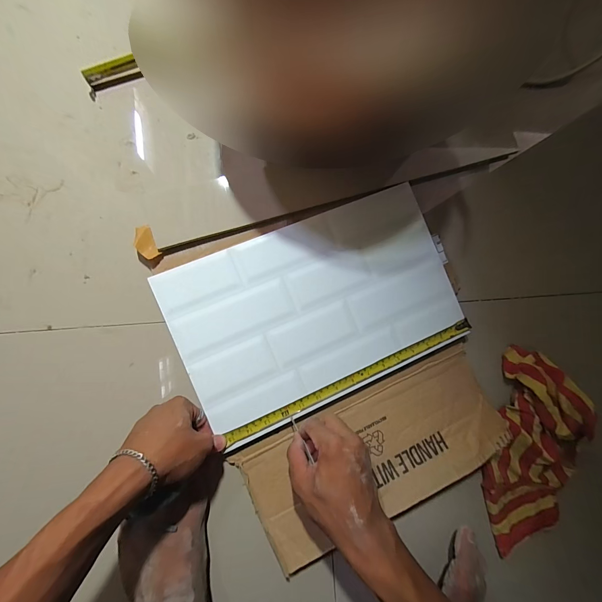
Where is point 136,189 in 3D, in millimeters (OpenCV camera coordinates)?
(-228, -154, 401)

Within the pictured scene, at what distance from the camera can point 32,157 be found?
0.384 meters

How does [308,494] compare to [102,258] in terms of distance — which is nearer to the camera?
[308,494]

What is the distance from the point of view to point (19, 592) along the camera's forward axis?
20.1cm

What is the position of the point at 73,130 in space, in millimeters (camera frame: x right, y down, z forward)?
(-308, -231, 392)

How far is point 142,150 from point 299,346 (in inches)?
13.78

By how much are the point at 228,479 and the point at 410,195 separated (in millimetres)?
484

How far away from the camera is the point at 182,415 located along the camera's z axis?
0.318 metres

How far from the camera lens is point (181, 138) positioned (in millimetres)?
413

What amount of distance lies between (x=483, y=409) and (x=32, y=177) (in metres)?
0.711

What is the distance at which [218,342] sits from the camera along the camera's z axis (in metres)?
0.387

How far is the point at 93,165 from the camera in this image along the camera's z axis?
39.4cm

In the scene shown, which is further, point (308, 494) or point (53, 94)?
point (53, 94)

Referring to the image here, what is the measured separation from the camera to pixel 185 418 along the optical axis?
318 millimetres

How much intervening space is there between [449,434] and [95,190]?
60.8cm

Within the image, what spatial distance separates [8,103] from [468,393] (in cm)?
76.2

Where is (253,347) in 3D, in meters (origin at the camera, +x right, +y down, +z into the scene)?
(-0.065, 0.063, 0.395)

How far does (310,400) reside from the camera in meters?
0.400

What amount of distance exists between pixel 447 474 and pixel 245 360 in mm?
326

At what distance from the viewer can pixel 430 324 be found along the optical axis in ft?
1.411
